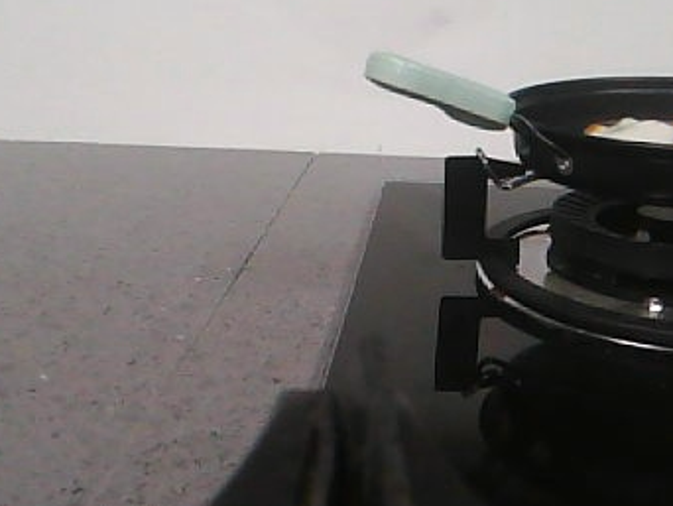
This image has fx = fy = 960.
the spot at (670,384) vs the spot at (315,308) nearer ... the spot at (670,384)
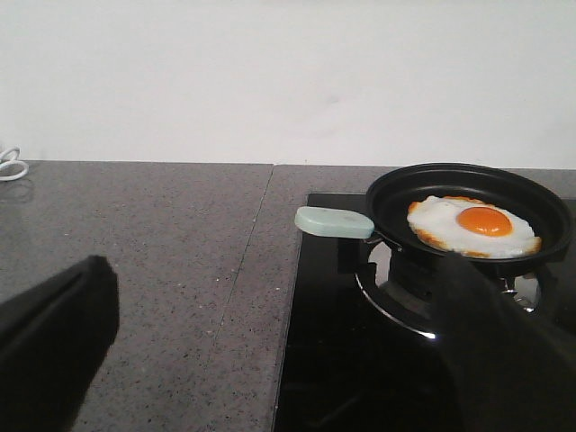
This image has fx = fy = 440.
the fried egg at (472,227) vs the grey speckled counter at (145,243) nearer ... the fried egg
